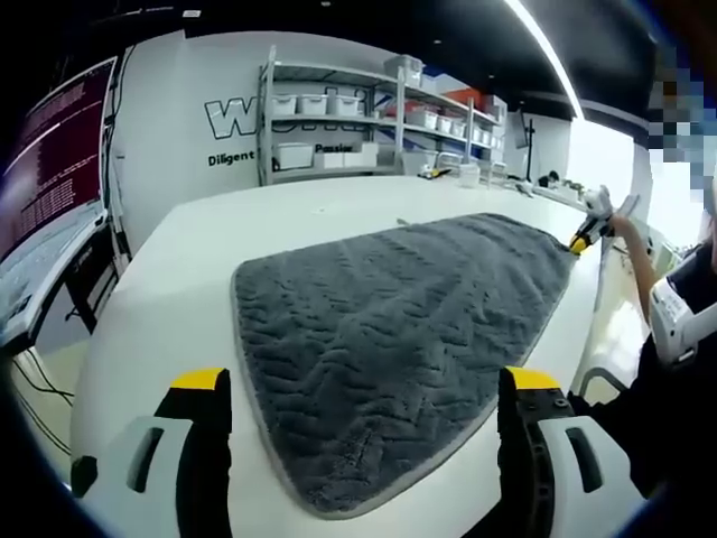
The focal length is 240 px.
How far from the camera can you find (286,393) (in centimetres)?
14.7

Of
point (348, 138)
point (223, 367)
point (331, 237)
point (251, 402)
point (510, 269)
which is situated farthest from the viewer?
point (348, 138)

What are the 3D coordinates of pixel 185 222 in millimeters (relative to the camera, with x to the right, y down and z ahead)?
(-523, -135, 545)

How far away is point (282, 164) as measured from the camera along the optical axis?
2156 millimetres

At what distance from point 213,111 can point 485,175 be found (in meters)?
2.648

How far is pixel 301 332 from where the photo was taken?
8.01 inches

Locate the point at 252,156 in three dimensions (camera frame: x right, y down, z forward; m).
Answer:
(-1.243, -1.256, 2.246)

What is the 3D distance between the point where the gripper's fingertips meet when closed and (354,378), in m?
0.049

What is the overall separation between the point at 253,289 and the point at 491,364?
0.262 meters

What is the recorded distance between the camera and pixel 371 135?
2900 millimetres

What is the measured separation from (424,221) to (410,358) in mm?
405

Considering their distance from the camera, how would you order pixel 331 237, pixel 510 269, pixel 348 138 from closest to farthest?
pixel 510 269
pixel 331 237
pixel 348 138

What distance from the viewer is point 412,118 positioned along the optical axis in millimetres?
2790

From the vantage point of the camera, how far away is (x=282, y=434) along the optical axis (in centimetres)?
11.9

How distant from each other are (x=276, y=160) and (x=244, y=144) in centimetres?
49.1

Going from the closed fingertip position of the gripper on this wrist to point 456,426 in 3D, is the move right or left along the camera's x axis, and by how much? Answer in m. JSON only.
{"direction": "right", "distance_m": 0.066}

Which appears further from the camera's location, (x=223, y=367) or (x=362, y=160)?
(x=362, y=160)

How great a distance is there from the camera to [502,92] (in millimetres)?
3412

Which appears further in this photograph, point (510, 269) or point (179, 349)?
point (510, 269)

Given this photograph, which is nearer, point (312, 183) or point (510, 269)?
point (510, 269)

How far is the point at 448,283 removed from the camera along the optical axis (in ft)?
0.935

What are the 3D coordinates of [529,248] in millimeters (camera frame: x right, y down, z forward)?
(343, -42, 404)

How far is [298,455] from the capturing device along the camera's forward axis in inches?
4.19

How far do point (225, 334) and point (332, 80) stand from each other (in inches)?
120.34

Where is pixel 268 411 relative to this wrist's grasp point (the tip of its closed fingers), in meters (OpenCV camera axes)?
(-0.063, 0.048, 0.008)

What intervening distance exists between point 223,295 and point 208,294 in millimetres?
23

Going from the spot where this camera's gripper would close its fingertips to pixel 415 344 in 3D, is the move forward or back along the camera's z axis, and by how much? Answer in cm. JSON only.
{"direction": "forward", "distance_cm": 7.1}
